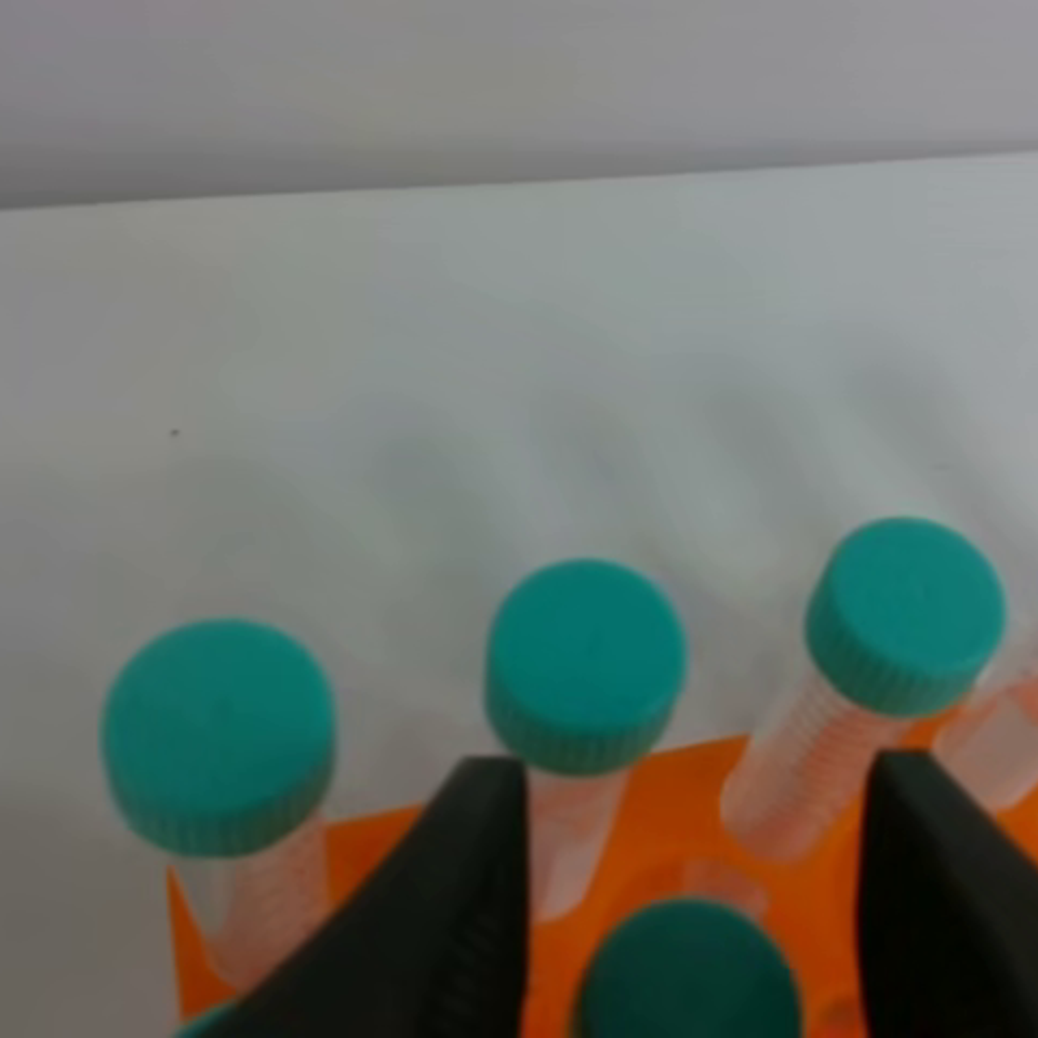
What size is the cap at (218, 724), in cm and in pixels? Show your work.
Real size ≈ 2.1 cm
Edges: (218, 621), (218, 855)
Size in pixels = 855 - 621 = 234 px
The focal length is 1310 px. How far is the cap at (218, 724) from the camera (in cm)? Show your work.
Depth = focal length * real size / size in pixels = 1310 * 2.1 / 234 = 11.8 cm
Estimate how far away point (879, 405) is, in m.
0.31
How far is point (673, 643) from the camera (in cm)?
13.2
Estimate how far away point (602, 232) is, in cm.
32.1
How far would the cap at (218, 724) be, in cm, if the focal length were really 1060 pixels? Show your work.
Depth = focal length * real size / size in pixels = 1060 * 2.1 / 234 = 9.5 cm
